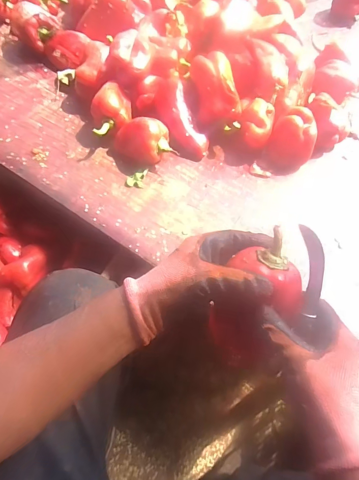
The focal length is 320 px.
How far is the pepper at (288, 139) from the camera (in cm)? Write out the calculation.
Edge pixels: (292, 107), (292, 171)
Actual size ≈ 11.9 cm
Size in pixels = 171 − 107 = 64 px
Distance from the camera = focal length × actual size / size in pixels = 320 × 11.9 / 64 = 59.5 cm
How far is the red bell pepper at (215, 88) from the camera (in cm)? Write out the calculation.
Edge pixels: (210, 52), (226, 123)
Actual size ≈ 13.4 cm
Size in pixels = √((226 − 210)² + (123 − 52)²) = 73 px
Distance from the camera = focal length × actual size / size in pixels = 320 × 13.4 / 73 = 58.7 cm
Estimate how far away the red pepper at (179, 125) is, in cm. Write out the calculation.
Edge pixels: (162, 81), (198, 161)
Actual size ≈ 16.9 cm
Size in pixels = √((198 − 162)² + (161 − 81)²) = 88 px
Distance from the camera = focal length × actual size / size in pixels = 320 × 16.9 / 88 = 61.5 cm
